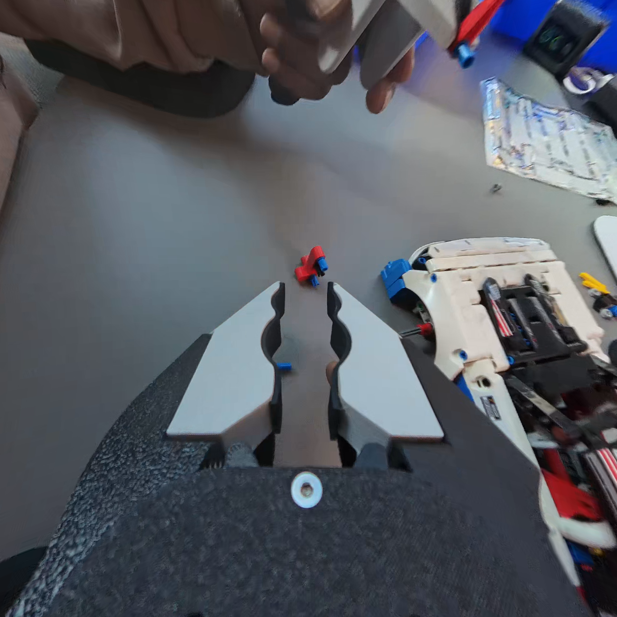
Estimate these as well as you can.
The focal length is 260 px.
### Distance between the spot at pixel <543, 576> and the spot at pixel <571, 214> please
(1) 13.1 cm (2) 62.7 cm (3) 22.1 cm (4) 37.2 cm
4

### I want the one farther from the camera, the spot at pixel <462, 77> or the spot at pixel <102, 50>.
(1) the spot at pixel <102, 50> (2) the spot at pixel <462, 77>
2

### Is the camera more than 50 cm away from the spot at pixel <357, 160>?
(1) No (2) Yes
1

### Which object, the spot at pixel <233, 569> or the spot at pixel <143, 103>, has more distance to the camera?
(1) the spot at pixel <143, 103> (2) the spot at pixel <233, 569>
1

### Let me know whether the spot at pixel <571, 214> is farther from the camera than 14 cm.
(1) No (2) Yes
2

### Quick one: depth of the spot at pixel <543, 576>?
(1) 19.5 cm (2) 4.2 cm (3) 9.1 cm
2

